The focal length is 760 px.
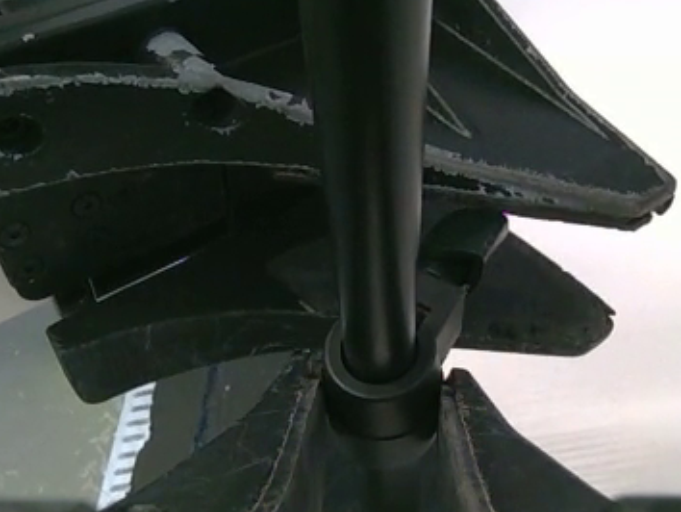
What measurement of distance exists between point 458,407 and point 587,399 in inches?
11.58

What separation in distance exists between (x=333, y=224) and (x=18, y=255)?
0.087 metres

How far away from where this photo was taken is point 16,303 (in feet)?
0.566

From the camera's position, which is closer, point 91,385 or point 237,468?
point 237,468

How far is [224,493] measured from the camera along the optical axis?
3.22 inches

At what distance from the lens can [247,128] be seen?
0.132m

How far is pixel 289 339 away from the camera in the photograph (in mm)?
172

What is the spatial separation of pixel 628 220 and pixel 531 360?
0.291 metres

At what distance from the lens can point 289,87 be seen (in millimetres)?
147

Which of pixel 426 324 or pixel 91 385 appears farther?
pixel 91 385

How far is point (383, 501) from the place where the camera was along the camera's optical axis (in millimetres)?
177

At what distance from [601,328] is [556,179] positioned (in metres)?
0.047

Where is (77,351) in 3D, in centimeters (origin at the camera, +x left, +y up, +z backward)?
(5.5, -2.0, -16.3)

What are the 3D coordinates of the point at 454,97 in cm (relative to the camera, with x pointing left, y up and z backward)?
(-2.2, 3.1, -14.7)

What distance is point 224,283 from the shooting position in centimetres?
17.1

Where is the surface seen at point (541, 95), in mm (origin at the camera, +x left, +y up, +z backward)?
(-40, 32, -147)

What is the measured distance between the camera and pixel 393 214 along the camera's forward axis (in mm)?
90

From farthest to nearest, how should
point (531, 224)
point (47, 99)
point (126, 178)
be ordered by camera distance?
1. point (531, 224)
2. point (126, 178)
3. point (47, 99)

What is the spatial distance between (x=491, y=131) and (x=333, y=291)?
0.170 feet

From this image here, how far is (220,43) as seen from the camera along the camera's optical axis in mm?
147

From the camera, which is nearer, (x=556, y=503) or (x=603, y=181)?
(x=556, y=503)

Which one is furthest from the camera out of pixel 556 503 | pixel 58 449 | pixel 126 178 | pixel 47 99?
pixel 58 449
